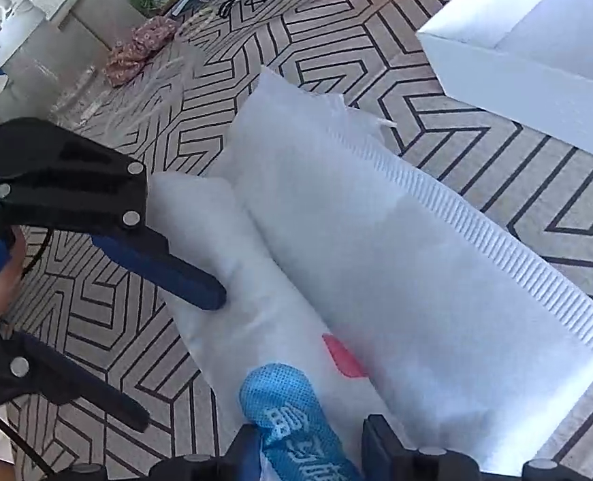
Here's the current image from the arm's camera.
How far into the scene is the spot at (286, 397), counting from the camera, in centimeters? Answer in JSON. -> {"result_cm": 15.1}
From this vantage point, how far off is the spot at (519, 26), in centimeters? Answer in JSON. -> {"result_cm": 24.5}
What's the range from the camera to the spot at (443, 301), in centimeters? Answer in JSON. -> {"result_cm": 16.4}
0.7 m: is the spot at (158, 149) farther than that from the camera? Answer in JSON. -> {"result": false}
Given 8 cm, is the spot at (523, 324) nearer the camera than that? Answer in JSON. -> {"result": false}
